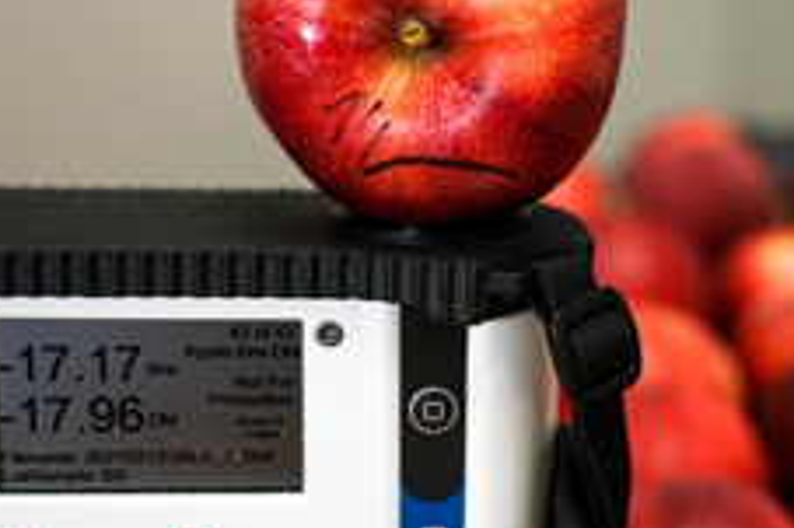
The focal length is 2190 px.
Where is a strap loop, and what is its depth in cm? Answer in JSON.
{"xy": [592, 347], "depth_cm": 40.4}
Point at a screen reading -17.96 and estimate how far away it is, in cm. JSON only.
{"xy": [145, 407], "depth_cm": 41.1}
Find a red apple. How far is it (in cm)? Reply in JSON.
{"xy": [431, 19], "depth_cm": 40.5}
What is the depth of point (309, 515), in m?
0.412
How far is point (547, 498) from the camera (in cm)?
42.9
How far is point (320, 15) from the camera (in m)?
0.405
